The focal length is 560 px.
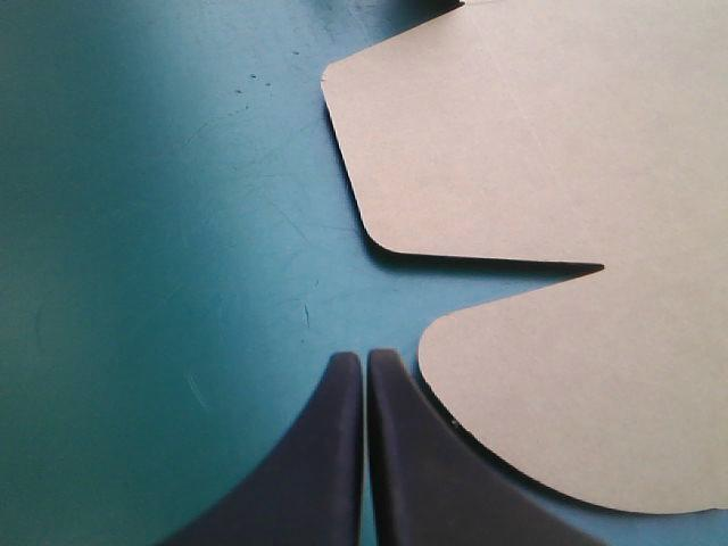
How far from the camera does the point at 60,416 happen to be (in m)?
0.227

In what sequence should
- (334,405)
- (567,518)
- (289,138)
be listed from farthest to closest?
(289,138)
(567,518)
(334,405)

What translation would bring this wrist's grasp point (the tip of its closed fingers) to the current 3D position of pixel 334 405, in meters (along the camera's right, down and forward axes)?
(-0.006, -0.005, -0.028)

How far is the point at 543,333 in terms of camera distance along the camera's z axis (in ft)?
0.805

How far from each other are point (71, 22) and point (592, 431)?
0.354 meters

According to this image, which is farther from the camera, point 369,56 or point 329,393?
point 369,56

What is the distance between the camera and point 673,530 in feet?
0.682

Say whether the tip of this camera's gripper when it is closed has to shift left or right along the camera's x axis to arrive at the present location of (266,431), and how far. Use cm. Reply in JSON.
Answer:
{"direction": "left", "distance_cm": 3.8}

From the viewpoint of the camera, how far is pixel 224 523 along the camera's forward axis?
0.062 meters

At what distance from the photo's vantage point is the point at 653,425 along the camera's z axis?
223 millimetres

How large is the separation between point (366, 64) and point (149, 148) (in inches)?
5.03

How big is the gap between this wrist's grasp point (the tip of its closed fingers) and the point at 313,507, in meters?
0.056

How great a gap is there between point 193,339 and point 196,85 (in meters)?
0.150

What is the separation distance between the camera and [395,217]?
0.891ft

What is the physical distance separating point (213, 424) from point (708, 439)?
19.4 cm

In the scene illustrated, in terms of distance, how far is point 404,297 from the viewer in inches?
9.95

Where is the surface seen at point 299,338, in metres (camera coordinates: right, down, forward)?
(-0.026, 0.040, 0.243)

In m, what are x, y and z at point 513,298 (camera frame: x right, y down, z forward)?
(0.068, 0.024, 0.250)

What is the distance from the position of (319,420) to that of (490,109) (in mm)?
251

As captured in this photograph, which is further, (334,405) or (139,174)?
(139,174)

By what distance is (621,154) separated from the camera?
11.38 inches

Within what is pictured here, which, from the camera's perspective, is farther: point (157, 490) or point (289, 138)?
point (289, 138)

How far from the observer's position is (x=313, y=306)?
250 mm

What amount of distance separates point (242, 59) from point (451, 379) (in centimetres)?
21.3

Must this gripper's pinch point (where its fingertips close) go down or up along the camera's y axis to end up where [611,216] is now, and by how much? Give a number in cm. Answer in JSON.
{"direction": "up", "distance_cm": 4.5}

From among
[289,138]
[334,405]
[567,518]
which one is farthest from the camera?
[289,138]

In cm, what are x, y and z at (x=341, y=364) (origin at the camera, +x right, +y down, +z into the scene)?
(-0.3, 2.3, 10.8)
